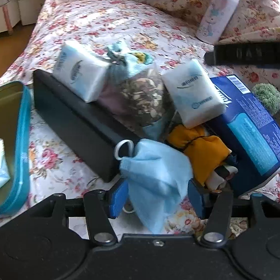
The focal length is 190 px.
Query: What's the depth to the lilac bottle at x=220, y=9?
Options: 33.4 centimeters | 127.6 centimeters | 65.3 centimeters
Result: 33.4 centimeters
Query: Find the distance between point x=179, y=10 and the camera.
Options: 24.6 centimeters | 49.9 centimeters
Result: 49.9 centimeters
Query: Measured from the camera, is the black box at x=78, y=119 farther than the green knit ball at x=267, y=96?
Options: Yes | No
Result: No
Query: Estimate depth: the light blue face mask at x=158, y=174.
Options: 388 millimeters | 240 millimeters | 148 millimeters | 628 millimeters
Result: 148 millimeters
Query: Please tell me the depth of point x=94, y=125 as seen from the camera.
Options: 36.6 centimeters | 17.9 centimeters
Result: 17.9 centimeters
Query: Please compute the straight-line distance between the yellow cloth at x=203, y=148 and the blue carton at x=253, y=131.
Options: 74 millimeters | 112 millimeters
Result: 74 millimeters
